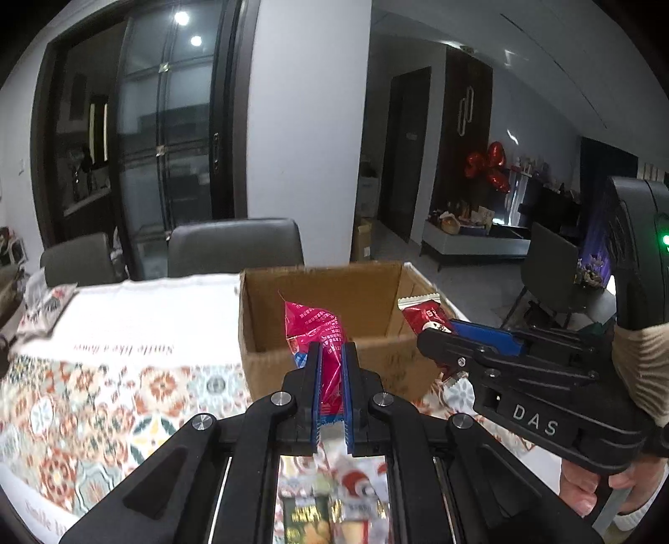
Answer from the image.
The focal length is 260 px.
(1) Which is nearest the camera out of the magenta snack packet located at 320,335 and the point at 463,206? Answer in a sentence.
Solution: The magenta snack packet located at 320,335 and the point at 463,206 differ in depth, and the closer of them is the magenta snack packet located at 320,335.
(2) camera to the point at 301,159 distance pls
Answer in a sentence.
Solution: The distance from the camera to the point at 301,159 is 119 centimetres.
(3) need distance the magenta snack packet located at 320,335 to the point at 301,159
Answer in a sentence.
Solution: The distance separating the magenta snack packet located at 320,335 and the point at 301,159 is roughly 126 centimetres.
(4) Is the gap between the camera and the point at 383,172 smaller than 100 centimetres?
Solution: no
